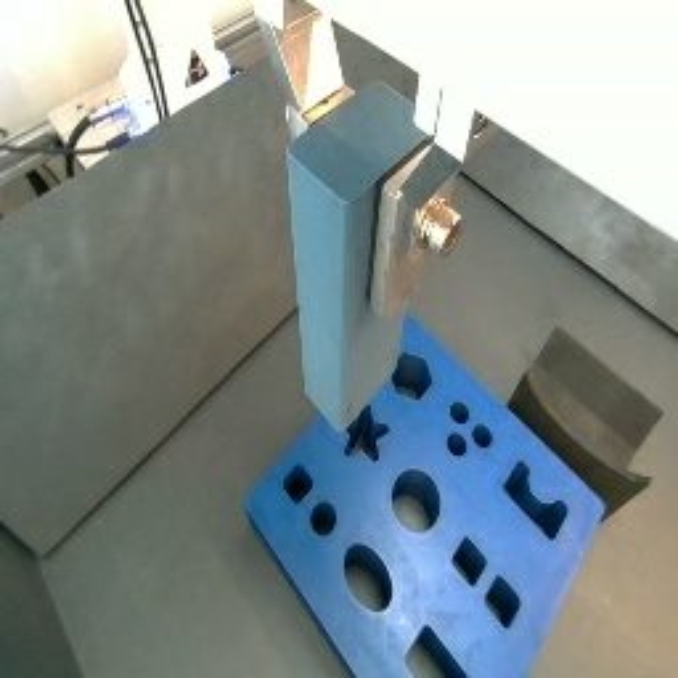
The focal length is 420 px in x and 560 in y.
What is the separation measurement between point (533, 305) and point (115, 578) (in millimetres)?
519

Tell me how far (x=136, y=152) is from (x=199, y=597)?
31.4 cm

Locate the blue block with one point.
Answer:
[425, 517]

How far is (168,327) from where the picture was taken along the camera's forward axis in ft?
1.394

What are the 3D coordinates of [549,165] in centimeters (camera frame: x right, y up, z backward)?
(30.6, 18.6, -57.6)

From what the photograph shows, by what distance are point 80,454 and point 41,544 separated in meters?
0.069

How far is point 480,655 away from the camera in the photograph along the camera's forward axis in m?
0.311

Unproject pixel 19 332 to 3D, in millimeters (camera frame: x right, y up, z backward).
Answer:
(-260, 6, -344)

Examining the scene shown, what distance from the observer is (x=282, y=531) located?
351 mm

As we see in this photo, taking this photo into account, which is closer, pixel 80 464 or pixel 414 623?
pixel 414 623

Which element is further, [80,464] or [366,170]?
[80,464]

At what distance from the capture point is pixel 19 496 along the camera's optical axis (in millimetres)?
363

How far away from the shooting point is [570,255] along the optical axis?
56.6cm

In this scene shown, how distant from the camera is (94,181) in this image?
36.8cm

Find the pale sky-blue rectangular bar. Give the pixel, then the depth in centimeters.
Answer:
(345, 266), 13.1 centimeters

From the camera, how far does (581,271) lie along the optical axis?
552 mm

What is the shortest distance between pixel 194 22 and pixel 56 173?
0.290 metres

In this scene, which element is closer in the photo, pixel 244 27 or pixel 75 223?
pixel 75 223

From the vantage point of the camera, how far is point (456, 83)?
0.256 ft
